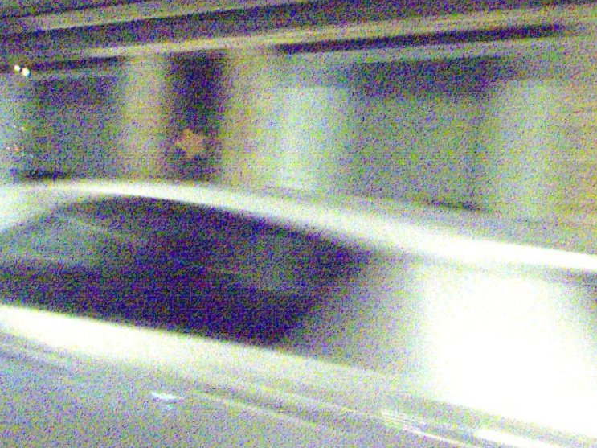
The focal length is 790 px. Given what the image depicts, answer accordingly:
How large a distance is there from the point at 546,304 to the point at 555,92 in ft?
15.0

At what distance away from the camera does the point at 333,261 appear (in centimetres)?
230

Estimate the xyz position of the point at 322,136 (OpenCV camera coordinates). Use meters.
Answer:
(0.23, -0.79, 7.38)

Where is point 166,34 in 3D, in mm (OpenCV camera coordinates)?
(-1327, -1832, 7999)

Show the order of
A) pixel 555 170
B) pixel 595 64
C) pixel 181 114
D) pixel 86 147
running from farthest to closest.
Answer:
pixel 86 147 → pixel 181 114 → pixel 555 170 → pixel 595 64

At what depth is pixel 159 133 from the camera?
8128 mm

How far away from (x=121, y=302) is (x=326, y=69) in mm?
5055

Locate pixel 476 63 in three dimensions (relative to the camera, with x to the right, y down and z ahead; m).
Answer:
(1.52, -1.32, 6.80)

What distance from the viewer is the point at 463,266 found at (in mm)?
2130

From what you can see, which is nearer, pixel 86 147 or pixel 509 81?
pixel 509 81

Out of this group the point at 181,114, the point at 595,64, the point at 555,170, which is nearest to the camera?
the point at 595,64

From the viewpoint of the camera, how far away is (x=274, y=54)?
7.25 meters

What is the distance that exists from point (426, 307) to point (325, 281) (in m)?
0.29

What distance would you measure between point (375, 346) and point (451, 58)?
3637 millimetres

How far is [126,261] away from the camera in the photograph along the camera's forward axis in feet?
9.09

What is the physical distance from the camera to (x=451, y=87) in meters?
6.81

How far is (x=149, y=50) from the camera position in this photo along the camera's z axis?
8118mm

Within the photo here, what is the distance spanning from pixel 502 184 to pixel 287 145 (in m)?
2.12

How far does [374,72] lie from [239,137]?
1.38 m

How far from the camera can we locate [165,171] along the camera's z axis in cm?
820

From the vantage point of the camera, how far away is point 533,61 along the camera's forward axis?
6357 millimetres

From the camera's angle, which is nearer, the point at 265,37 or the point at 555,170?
the point at 555,170
